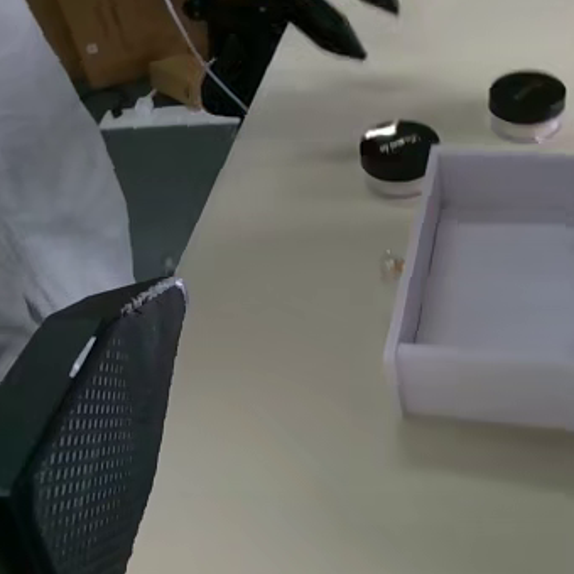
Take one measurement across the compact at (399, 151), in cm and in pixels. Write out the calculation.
Real size ≈ 5.1 cm
Edges: (399, 120), (399, 196)
Size in the image = 196 - 120 = 76 px
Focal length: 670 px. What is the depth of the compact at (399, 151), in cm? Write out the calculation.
Distance = focal length * real size / size in the image = 670 * 5.1 / 76 = 45.0 cm
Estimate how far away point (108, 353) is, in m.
0.07
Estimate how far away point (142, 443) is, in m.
0.08
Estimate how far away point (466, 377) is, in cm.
29.3
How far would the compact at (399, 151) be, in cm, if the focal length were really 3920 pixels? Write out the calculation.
Distance = focal length * real size / size in the image = 3920 * 5.1 / 76 = 263.1 cm
